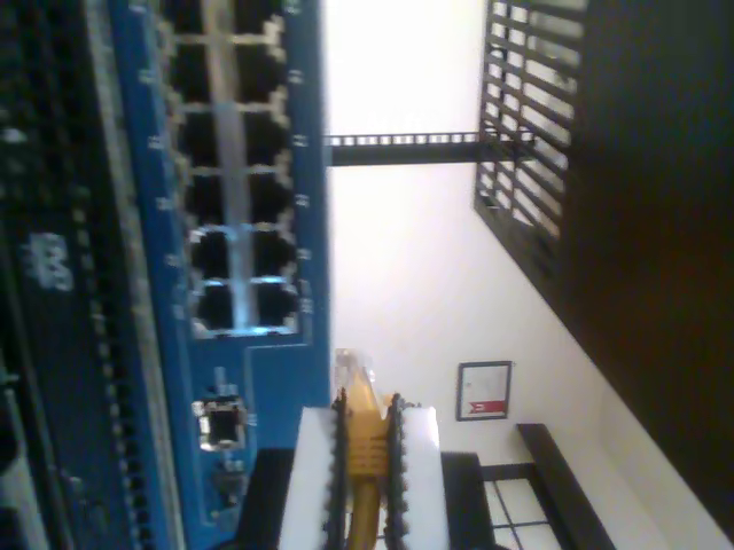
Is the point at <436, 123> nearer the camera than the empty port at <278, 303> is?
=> No.
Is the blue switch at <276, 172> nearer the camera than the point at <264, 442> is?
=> Yes.
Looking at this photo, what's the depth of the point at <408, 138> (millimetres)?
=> 945 millimetres.
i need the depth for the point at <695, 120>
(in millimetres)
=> 278 millimetres.
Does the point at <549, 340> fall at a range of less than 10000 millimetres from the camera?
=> Yes.
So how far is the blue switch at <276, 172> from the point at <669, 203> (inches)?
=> 8 inches.
